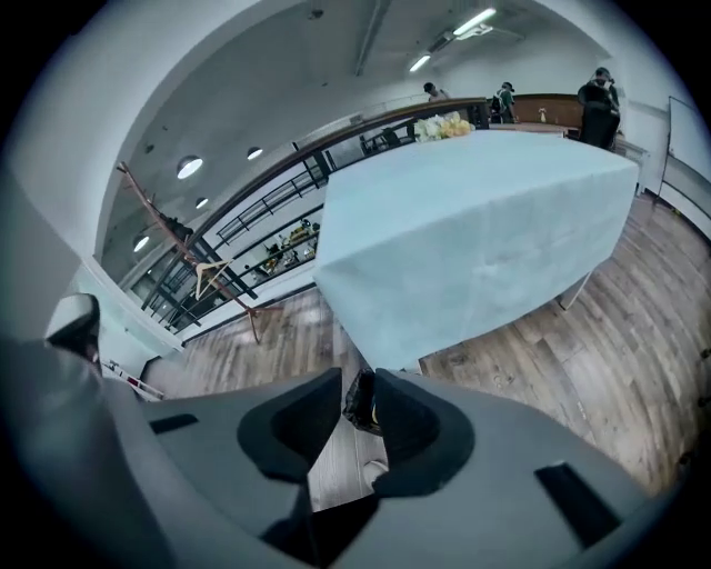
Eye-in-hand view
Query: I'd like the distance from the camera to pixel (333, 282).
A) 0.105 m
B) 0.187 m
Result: B
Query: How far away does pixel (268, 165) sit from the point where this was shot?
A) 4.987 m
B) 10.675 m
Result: A
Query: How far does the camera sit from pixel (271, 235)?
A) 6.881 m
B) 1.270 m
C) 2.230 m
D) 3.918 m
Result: B
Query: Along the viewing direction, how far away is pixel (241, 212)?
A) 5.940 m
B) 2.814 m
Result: A
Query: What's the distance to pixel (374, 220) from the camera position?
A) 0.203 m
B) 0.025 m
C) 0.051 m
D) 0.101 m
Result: A
